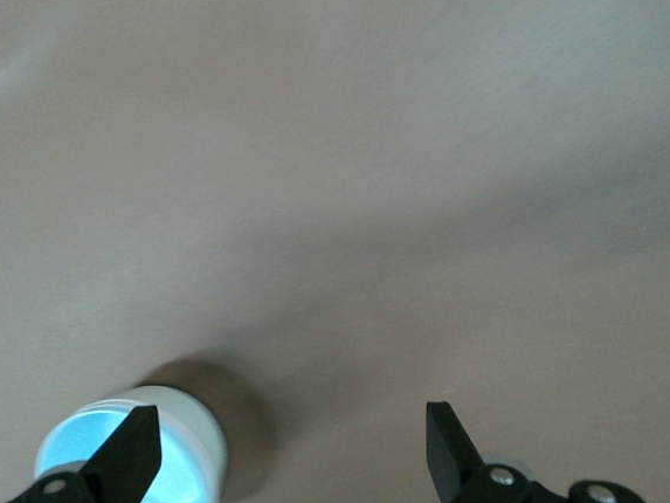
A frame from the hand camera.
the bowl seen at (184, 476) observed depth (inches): 10.9
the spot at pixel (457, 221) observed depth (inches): 11.3
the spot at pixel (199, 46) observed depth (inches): 11.5
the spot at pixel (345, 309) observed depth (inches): 12.2
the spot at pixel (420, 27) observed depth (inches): 10.7
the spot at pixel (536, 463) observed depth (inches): 12.1
